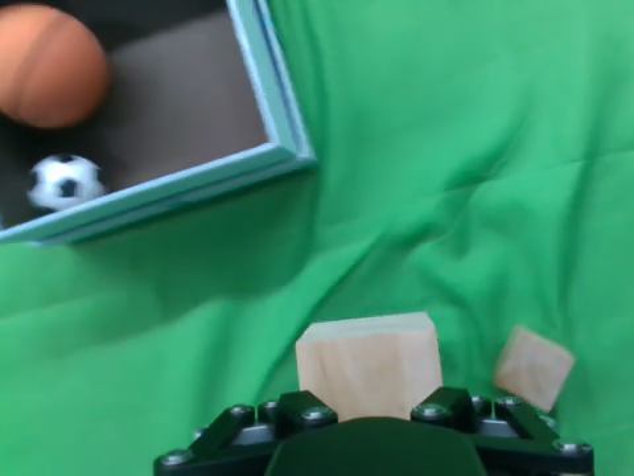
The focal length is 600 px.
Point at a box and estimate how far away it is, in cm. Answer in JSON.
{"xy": [197, 132], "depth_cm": 33.6}
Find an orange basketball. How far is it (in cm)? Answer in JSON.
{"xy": [35, 53], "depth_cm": 28.1}
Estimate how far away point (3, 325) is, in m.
0.343
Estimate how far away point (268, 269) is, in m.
0.338
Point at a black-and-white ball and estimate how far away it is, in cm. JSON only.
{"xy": [68, 185], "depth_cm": 30.6}
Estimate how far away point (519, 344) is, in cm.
31.1
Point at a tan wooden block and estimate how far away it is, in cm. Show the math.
Location: (534, 362)
Endpoints: (502, 352), (563, 383)
Size in the image = √((563 − 502)² + (383 − 352)²) = 68 px
Real size ≈ 3.4 cm
Depth = focal length × real size / size in the image = 600 × 3.4 / 68 = 30.0 cm
